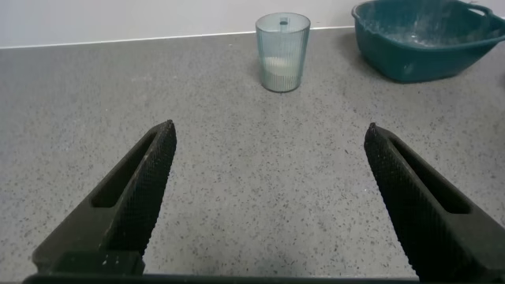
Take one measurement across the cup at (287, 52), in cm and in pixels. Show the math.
Actual size ≈ 7.2 cm
Opposite edges: (258, 52), (304, 52)
Size in pixels = 304 − 258 = 46 px
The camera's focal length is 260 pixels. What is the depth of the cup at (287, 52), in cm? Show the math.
Depth = focal length × actual size ÷ size in pixels = 260 × 7.2 ÷ 46 = 40.7 cm
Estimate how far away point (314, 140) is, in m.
0.36
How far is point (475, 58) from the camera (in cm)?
39.4
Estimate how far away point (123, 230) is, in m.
0.07
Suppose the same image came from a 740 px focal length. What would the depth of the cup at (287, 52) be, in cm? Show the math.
Depth = focal length × actual size ÷ size in pixels = 740 × 7.2 ÷ 46 = 115.8 cm
